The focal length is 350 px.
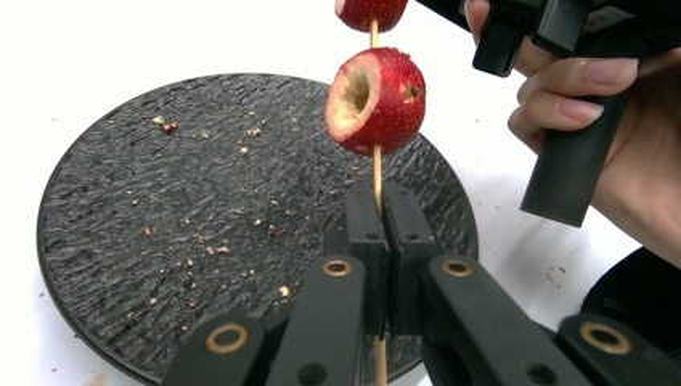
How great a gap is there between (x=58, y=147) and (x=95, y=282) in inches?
4.30

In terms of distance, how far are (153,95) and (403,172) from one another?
0.158 metres

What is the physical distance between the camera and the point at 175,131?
201 mm

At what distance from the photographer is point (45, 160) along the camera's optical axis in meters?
0.185

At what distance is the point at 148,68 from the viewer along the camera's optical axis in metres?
0.259

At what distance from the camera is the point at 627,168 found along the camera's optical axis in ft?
0.461

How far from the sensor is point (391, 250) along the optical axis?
0.081m

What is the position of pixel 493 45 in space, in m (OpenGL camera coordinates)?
(0.069, 0.066, -0.156)

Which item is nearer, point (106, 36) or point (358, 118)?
point (358, 118)

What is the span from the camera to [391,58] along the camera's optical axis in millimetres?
87

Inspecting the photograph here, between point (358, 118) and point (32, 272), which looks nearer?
point (358, 118)

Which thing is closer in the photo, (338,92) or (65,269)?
(338,92)

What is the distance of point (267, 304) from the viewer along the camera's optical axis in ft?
0.479

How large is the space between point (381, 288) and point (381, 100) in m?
0.045

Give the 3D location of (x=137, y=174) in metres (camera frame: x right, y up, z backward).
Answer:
(-0.102, 0.009, -0.173)

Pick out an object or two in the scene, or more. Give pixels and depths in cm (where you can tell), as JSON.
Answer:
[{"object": "cored red fruit", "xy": [375, 100], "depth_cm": 8.7}, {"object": "plate", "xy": [159, 224], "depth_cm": 16.0}, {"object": "thin wooden skewer", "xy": [375, 164]}]

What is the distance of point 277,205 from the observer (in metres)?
0.188

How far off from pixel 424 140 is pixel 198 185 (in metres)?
0.145
